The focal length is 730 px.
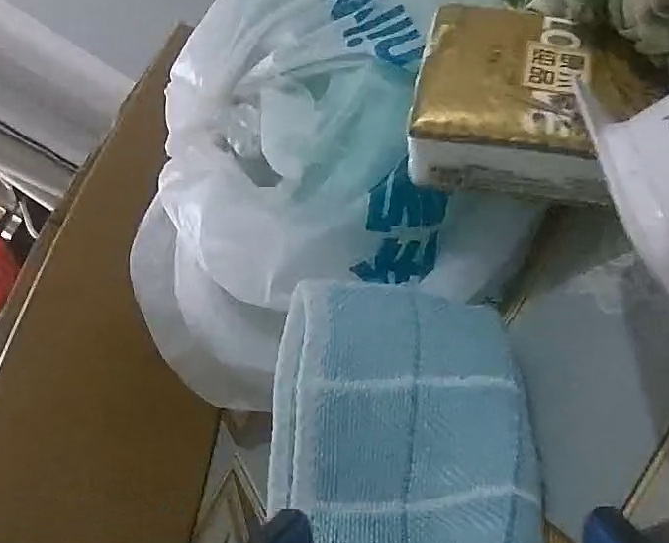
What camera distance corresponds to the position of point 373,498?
6.48 inches

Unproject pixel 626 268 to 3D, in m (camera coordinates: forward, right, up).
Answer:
(0.201, 0.083, 0.002)

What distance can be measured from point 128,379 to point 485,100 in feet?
0.829

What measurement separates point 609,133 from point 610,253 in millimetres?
79

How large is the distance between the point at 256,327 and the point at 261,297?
0.021m

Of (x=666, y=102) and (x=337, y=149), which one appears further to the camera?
(x=337, y=149)

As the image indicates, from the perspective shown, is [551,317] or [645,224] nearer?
[645,224]

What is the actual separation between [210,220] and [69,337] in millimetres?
142

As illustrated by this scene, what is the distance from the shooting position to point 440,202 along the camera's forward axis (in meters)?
0.235

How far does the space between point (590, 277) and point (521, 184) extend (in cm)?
3.8

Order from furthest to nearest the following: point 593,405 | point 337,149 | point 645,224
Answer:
point 337,149 → point 593,405 → point 645,224

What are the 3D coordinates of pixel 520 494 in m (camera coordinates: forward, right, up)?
(0.172, 0.045, -0.054)

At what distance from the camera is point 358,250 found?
0.828ft

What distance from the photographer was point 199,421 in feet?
1.278

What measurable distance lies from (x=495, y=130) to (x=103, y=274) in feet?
0.860

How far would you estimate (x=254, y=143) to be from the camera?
27.6 cm

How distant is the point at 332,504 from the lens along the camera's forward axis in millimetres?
161

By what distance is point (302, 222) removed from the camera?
10.05 inches

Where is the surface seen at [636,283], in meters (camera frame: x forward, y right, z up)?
(0.194, 0.083, -0.002)

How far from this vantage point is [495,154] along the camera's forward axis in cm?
18.9

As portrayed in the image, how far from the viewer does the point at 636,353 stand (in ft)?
0.593

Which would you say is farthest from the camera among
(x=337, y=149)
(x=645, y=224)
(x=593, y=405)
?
(x=337, y=149)
